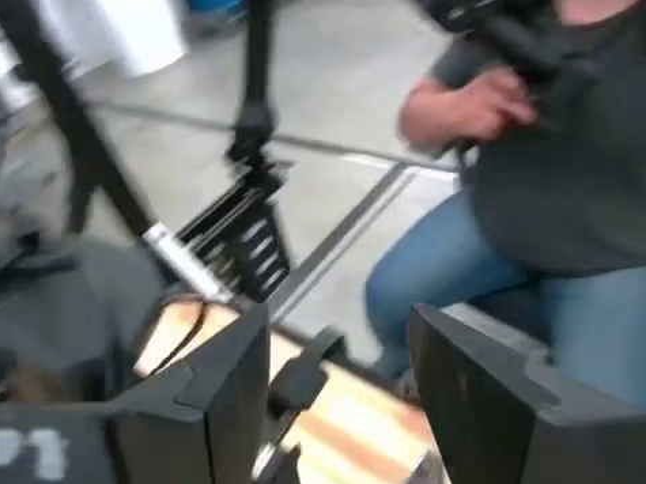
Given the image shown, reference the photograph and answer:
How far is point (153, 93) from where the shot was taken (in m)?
4.04

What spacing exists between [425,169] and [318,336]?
1.90 meters

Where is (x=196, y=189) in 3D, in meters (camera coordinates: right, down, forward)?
(-0.752, -0.310, 2.581)

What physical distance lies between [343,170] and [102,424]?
2431 mm

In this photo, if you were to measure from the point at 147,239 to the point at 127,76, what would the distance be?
185.82 inches

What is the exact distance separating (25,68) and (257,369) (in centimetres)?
52.2

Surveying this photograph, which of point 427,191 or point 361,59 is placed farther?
point 361,59

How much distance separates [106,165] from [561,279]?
75.3 cm

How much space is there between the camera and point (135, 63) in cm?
423.6

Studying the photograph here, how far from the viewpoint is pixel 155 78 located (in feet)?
14.23

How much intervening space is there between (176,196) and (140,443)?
2.69 m

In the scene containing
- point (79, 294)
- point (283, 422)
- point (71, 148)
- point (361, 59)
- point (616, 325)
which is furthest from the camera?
point (361, 59)

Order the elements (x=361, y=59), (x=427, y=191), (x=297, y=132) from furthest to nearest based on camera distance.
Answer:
(x=361, y=59), (x=297, y=132), (x=427, y=191)

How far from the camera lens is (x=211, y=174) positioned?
268.7 centimetres

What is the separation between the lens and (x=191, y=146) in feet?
9.97

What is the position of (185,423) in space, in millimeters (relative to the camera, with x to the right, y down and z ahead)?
(-16, 21, 50)

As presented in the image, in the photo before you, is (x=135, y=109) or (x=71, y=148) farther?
(x=135, y=109)

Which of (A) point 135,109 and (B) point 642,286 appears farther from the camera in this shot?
(A) point 135,109

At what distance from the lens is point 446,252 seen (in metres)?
0.80

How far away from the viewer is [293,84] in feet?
11.45

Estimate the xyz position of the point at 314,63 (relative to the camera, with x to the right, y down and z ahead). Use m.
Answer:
(-0.074, -1.505, 3.719)

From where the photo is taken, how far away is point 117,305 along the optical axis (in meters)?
0.17

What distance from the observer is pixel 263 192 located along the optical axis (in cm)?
78.7
